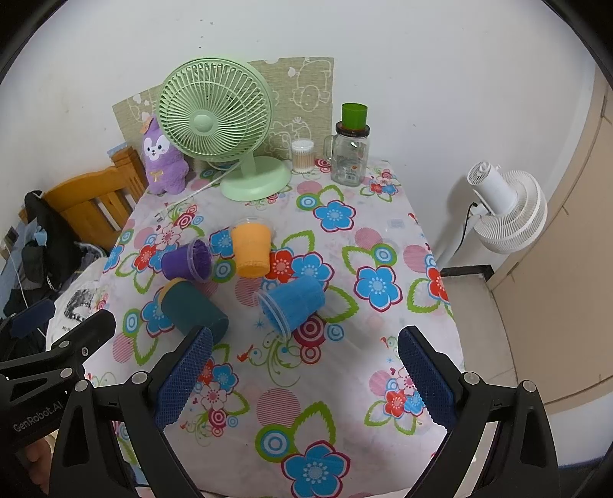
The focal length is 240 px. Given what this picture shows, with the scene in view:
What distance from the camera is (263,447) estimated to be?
0.23 meters

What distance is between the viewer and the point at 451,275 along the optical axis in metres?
1.18

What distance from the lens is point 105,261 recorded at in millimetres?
599

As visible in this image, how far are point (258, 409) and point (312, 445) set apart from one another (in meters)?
0.09

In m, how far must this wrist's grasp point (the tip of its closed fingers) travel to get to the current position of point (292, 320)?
0.16

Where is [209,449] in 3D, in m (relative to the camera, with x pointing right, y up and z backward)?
(-0.129, -0.254, -0.225)

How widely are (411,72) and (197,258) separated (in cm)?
63.9

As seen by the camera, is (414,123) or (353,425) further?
(414,123)

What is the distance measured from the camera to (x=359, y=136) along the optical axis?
0.42 m

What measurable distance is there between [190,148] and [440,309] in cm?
52.1

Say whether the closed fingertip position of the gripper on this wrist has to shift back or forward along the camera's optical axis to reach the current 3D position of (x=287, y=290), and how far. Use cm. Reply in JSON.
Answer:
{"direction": "forward", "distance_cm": 17.2}

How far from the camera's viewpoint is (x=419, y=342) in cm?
9.2

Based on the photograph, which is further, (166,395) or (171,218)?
(171,218)

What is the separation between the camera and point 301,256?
1.342 ft

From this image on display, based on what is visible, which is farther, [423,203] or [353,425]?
[423,203]

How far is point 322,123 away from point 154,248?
0.50m

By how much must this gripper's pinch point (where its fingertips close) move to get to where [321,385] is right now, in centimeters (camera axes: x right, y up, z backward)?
(2.1, -12.8, -15.4)

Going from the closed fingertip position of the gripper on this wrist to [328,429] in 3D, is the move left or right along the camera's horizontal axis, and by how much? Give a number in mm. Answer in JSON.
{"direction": "right", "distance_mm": 30}

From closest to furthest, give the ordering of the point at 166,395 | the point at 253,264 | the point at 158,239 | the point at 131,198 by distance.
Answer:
the point at 166,395 → the point at 253,264 → the point at 158,239 → the point at 131,198

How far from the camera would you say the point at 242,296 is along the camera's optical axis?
0.37 m

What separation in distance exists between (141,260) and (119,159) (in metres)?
0.35

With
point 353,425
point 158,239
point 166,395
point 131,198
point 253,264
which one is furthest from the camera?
point 131,198

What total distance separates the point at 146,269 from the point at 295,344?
1.102 feet

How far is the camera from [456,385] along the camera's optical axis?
0.204ft

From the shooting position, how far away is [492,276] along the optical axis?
42.18 inches

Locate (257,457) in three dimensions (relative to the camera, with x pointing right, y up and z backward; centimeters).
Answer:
(-6.1, -25.3, -22.3)

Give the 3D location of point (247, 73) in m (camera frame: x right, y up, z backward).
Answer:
(-0.085, 0.282, -0.263)
